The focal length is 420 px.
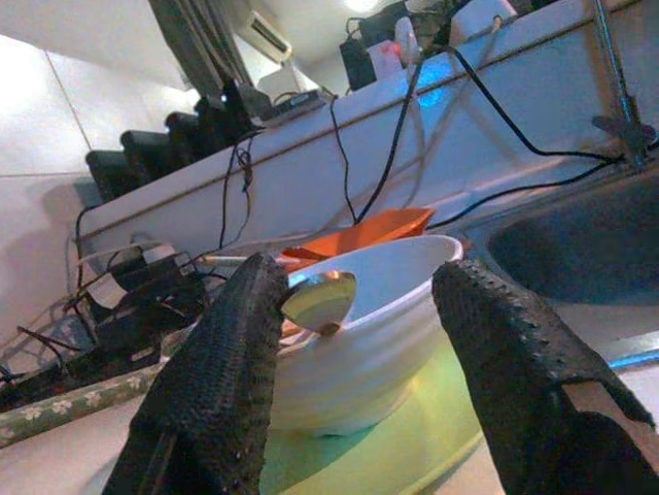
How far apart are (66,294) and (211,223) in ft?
0.881

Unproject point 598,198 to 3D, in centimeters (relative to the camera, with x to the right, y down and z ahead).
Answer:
(29.7, -5.5, 46.2)

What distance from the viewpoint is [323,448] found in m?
0.179

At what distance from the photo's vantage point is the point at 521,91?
1.838ft

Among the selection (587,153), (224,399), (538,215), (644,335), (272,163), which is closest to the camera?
(224,399)

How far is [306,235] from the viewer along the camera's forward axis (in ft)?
2.147

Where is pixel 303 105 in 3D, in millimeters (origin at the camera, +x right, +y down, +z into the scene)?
(-41, -200, 585)

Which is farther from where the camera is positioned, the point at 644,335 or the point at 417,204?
the point at 417,204

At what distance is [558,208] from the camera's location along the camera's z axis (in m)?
0.470

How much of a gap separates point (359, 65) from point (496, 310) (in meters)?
0.649

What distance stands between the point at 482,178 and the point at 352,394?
51.5 cm

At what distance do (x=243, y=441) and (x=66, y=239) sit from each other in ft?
2.657

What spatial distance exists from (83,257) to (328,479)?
2.427 ft

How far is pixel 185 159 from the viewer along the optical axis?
737 mm

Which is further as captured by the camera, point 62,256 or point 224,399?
point 62,256

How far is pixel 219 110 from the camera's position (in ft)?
2.311

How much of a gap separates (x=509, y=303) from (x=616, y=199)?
0.481 m

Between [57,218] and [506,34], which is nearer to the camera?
[506,34]

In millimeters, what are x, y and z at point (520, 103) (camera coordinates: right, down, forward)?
(256, -196, 564)

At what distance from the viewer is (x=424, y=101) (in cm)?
58.7

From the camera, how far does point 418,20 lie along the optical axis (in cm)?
60.6

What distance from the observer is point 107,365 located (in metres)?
0.452

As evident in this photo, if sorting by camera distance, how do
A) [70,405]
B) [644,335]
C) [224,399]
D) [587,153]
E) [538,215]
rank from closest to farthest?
[224,399] < [70,405] < [644,335] < [538,215] < [587,153]
